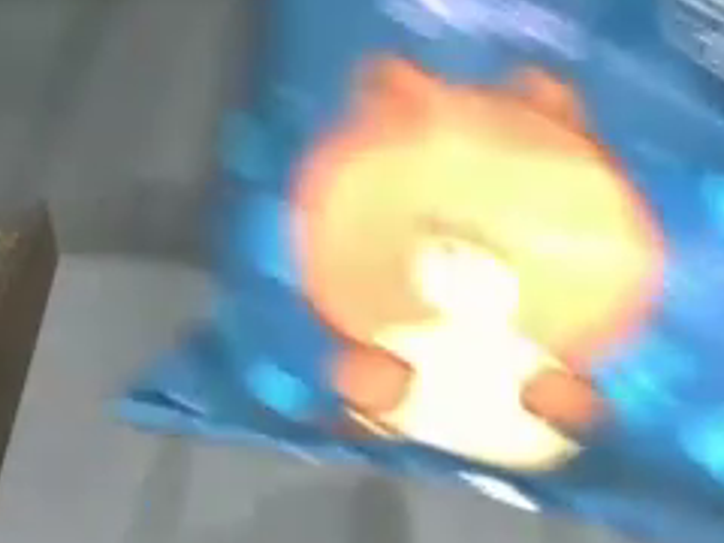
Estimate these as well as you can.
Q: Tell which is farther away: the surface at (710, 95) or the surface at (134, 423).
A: surface at (134, 423)
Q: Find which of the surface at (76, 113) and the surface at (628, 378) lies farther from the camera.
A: surface at (76, 113)
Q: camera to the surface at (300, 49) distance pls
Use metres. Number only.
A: 0.239
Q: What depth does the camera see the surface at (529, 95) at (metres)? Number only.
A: 0.236
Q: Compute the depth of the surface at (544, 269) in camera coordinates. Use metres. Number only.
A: 0.240
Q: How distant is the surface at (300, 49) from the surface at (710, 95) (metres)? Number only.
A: 0.103
